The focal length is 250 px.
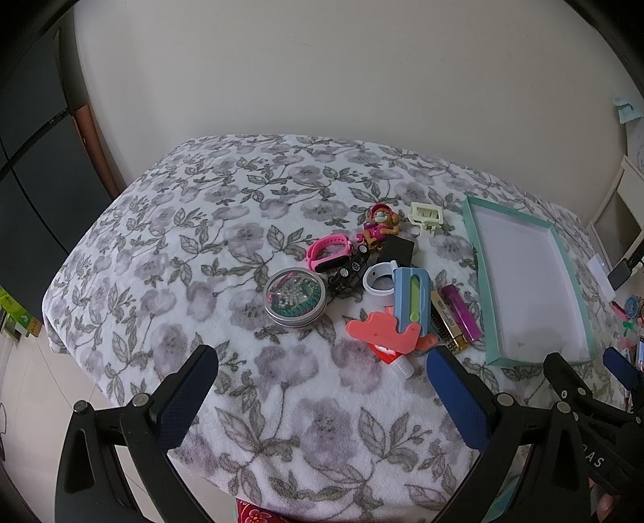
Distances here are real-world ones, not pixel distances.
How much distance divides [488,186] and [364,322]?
47.3 centimetres

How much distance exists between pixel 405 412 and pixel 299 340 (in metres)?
0.139

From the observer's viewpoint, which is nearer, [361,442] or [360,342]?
[361,442]

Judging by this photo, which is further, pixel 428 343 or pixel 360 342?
pixel 360 342

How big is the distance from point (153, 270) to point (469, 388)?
41.8cm

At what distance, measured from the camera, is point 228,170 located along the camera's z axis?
1.606ft

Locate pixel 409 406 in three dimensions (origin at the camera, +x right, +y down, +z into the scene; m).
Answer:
(0.091, 0.134, 0.217)

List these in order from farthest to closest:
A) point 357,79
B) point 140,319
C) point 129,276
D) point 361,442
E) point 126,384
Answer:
1. point 357,79
2. point 129,276
3. point 140,319
4. point 126,384
5. point 361,442

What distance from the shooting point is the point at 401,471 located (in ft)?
0.579

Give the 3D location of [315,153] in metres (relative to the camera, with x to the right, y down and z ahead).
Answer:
(-0.011, -0.280, 0.511)

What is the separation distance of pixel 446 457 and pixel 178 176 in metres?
0.724

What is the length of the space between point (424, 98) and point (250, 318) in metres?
0.579

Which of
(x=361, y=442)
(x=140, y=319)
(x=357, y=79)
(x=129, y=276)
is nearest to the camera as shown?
(x=361, y=442)

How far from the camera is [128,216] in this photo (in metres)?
0.428

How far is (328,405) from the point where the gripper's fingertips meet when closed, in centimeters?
13.3

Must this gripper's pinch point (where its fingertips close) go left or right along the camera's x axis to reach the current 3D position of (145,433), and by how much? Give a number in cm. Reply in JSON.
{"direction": "left", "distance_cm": 5.2}

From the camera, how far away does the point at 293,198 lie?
0.413 meters

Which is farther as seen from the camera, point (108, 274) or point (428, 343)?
point (108, 274)

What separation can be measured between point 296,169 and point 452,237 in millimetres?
325

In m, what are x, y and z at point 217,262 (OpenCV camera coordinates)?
(-0.149, -0.021, 0.335)

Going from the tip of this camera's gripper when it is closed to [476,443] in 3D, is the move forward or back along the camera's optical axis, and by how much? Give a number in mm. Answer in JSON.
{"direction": "back", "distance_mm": 73}

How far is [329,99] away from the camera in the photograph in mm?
506

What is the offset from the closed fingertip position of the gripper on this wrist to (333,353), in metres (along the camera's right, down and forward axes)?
(0.014, 0.048, 0.126)

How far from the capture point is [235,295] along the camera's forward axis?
302 mm

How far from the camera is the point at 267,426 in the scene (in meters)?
0.210

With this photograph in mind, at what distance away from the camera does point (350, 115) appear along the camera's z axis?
1.711 ft

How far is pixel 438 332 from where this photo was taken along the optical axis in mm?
261
